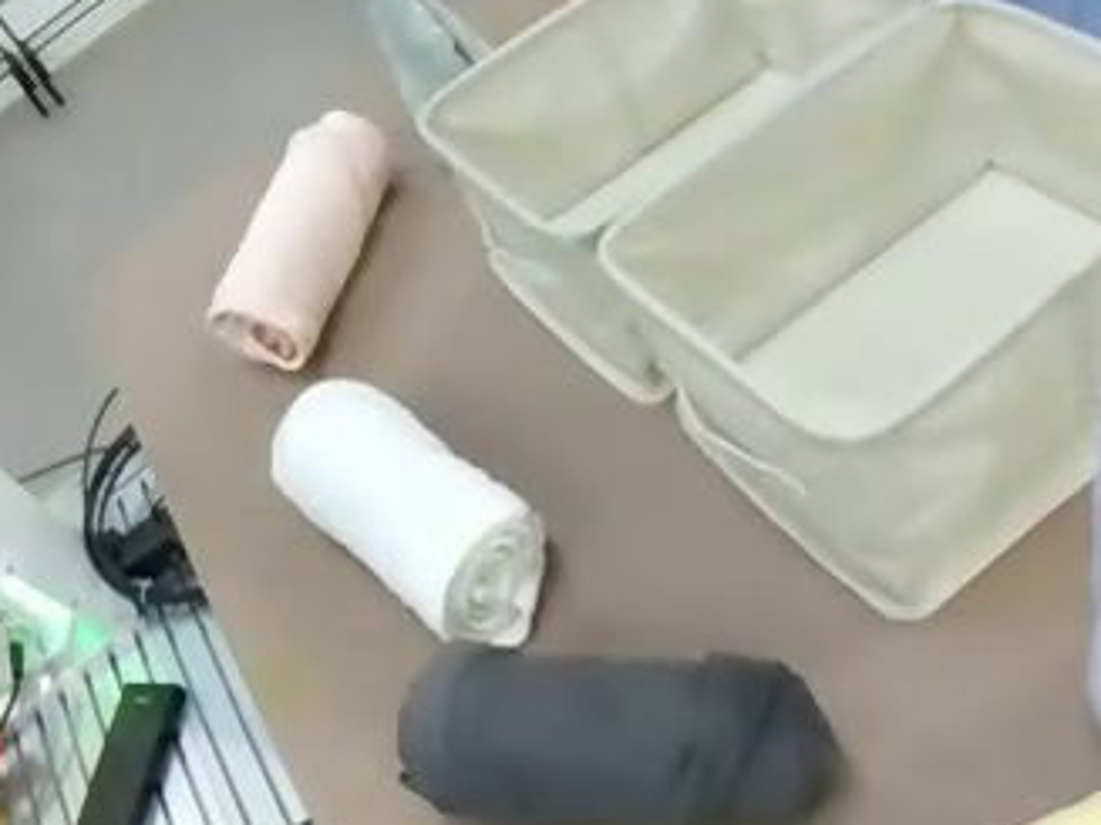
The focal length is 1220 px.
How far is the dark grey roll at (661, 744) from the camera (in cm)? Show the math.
Actual span ≈ 20.7 cm
Edges: (402, 733), (836, 753)
Span in the image = √((836 - 402)² + (753 - 733)²) = 434 px
Depth = focal length × actual span / span in the image = 1220 × 20.7 / 434 = 58.2 cm
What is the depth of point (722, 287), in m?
0.69
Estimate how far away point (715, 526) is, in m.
0.67
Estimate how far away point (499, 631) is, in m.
0.67
